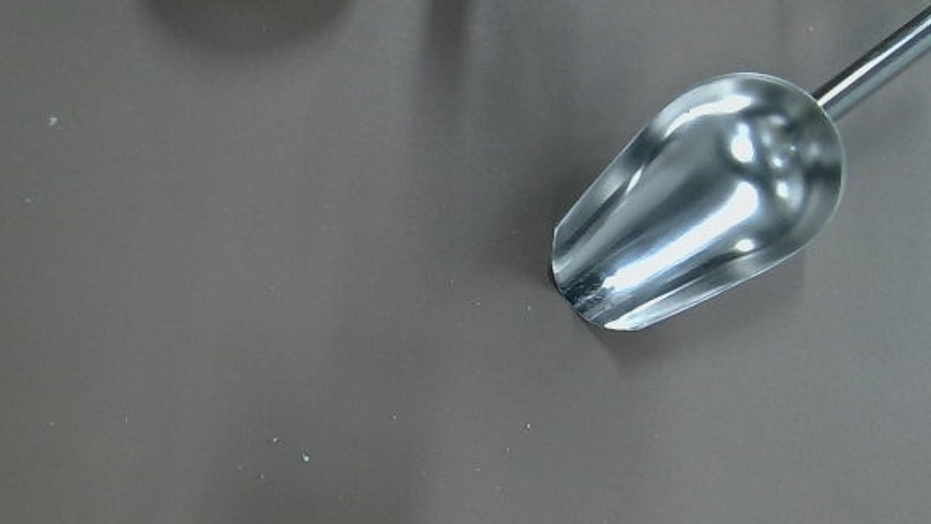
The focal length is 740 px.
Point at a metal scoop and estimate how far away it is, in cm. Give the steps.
Pixel: (725, 186)
Endpoints: (710, 81), (795, 251)
Span in pixels = sqrt((795 - 710)**2 + (251 - 81)**2) = 190 px
Physical span ~ 9.4 cm
Depth = focal length * physical span / span in pixels = 740 * 9.4 / 190 = 36.6 cm
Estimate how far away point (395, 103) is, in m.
0.423
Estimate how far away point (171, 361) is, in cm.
40.6
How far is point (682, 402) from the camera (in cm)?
38.6
